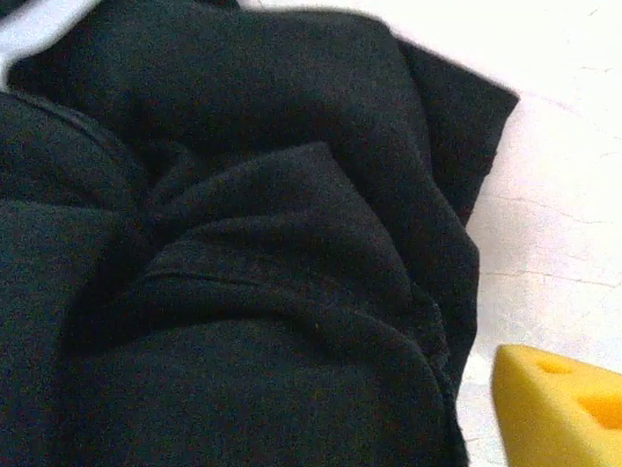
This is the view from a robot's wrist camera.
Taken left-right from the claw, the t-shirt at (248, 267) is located 2 cm to the left.
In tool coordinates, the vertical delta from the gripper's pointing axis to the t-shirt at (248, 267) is 3 cm up.
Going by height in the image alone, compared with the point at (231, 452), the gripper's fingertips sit higher.
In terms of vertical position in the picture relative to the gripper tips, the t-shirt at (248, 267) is further up.
